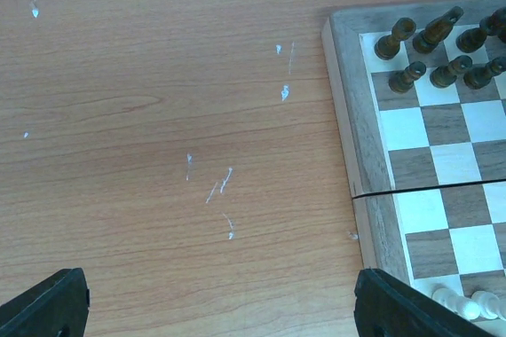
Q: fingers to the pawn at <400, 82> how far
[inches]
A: 8.5 inches
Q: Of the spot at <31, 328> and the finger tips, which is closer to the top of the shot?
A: the finger tips
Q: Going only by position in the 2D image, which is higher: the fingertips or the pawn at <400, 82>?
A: the pawn at <400, 82>
